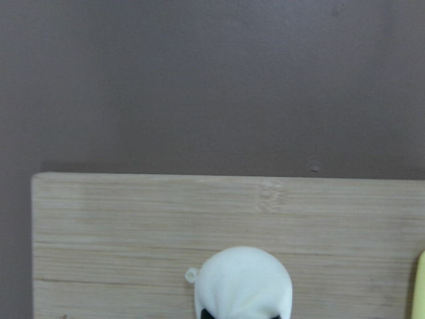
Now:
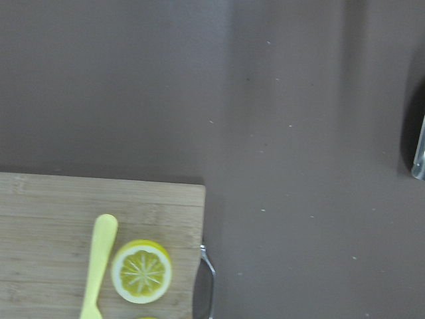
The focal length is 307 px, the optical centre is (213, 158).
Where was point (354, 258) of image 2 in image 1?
out of view
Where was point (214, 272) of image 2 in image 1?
out of view
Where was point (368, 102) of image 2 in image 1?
out of view
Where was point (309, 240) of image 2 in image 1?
out of view
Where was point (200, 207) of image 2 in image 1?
out of view
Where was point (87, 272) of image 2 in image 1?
out of view
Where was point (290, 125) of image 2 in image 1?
out of view
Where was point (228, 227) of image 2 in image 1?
out of view
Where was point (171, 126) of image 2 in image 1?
out of view
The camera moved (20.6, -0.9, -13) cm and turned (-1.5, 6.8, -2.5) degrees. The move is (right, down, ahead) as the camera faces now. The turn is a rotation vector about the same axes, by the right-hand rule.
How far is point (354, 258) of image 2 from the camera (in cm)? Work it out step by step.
In image 1: out of view, so can't triangulate
Depth: about 34.9 cm
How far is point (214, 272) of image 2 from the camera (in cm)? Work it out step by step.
In image 1: out of view, so can't triangulate
Depth: about 33.9 cm
